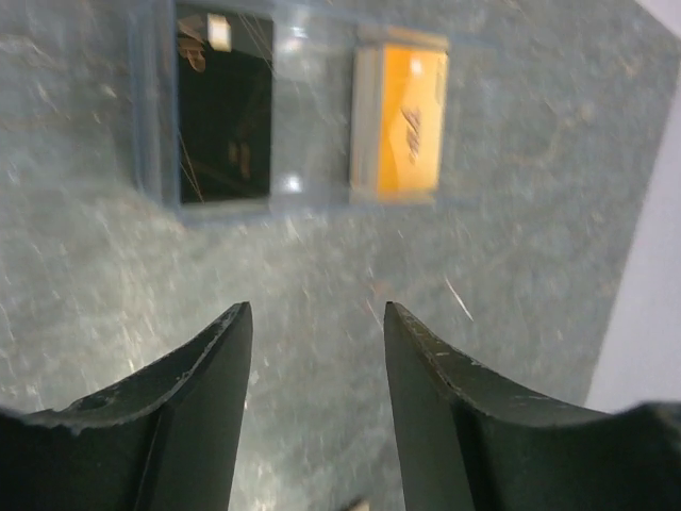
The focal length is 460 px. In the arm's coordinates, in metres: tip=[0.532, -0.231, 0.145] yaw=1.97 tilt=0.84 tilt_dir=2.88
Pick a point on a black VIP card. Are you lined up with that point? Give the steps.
Black VIP card: pixel (223, 47)
Spot straight below the gripper: (185, 243)
Error right in the picture ≈ 0.010 m
Error up in the picture ≈ 0.093 m
Picture right, in the arm's axes = (cos(yaw), sin(yaw)) = (cos(1.97), sin(1.97)) = (-0.389, 0.921)
Picture up, in the arm's axes = (-sin(yaw), cos(yaw)) = (-0.921, -0.389)
Move = error right × picture right + error up × picture up = 0.010 × (-0.389, 0.921) + 0.093 × (-0.921, -0.389) = (-0.090, -0.027) m
Goal = tip + move = (0.532, -0.231) + (-0.090, -0.027) = (0.442, -0.258) m
Distance to move = √((-0.090)² + (-0.027)²) = 0.094 m
Lined up (within 0.02 m)? 0.094 ≥ 0.02, so no
